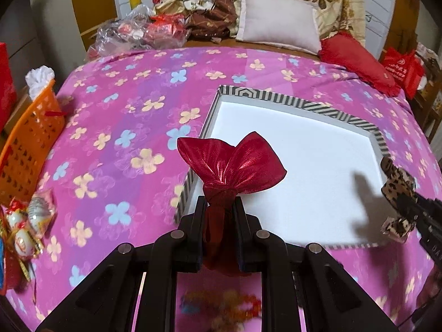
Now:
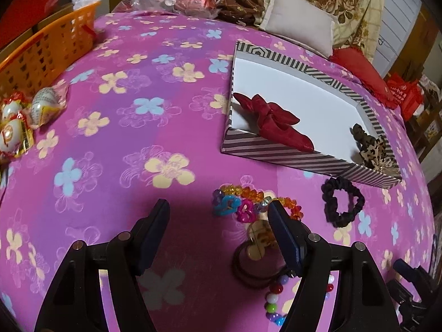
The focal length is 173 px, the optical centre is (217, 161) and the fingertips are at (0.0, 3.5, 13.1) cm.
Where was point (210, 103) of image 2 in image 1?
[171, 202]
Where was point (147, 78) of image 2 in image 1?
[110, 178]
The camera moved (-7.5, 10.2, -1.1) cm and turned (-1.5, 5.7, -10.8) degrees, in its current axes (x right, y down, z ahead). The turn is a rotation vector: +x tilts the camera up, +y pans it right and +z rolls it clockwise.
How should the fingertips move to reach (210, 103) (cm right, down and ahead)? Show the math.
Match in image 1: (171, 202)
Lens distortion: small
Without the rotation = (171, 202) rotated by (1.5, -5.7, 10.8) degrees = (146, 187)
Disparity in y = 187 - 103 = 84 px
Pixels from centre = 187 - 161 = 26 px
Depth = (focal length × move down - pixels from centre × move ahead) / disparity = (173 × 10.2 - 26 × (-1.1)) / 84 = (1764.6 - (-28.6)) / 84 = 1793.2 / 84 = 21.3 cm
Right of the camera ≈ -0.9 cm
Down from the camera ≈ -7.3 cm
Offset = (right, down, depth) - fingertips = (-0.9, -7.3, 21.3) - (0.0, 3.5, 13.1) = (-0.9, -10.8, 8.2) cm
Between the fingers? no
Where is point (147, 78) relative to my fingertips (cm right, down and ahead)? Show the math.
Match in image 1: (110, 178)
Lens distortion: too large to triangulate
Estimated depth ≈ 20.5 cm
Right of the camera ≈ -9.7 cm
Down from the camera ≈ -11.4 cm
Offset = (right, down, depth) - fingertips = (-9.7, -11.4, 20.5) - (0.0, 3.5, 13.1) = (-9.7, -14.9, 7.4) cm
Between the fingers? no
